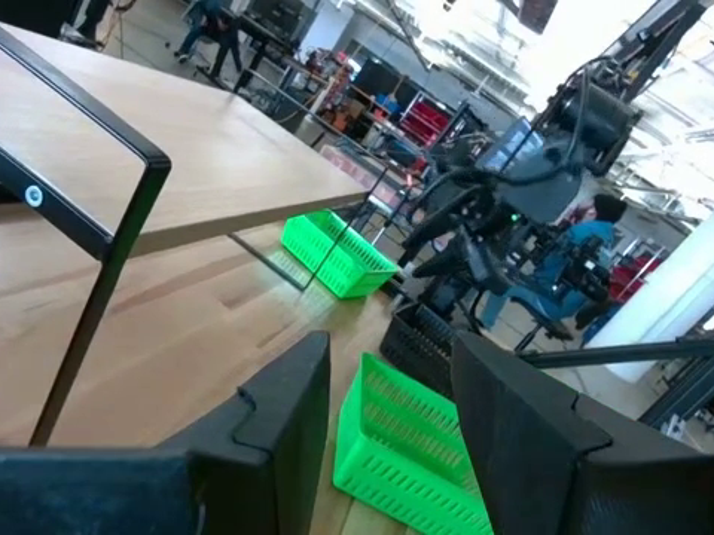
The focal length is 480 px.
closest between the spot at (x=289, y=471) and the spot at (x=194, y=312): the spot at (x=289, y=471)
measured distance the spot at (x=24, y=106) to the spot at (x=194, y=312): 9.6 inches
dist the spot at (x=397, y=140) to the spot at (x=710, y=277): 89.0 inches
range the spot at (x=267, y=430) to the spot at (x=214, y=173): 9.8 inches
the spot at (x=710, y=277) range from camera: 124.4 inches
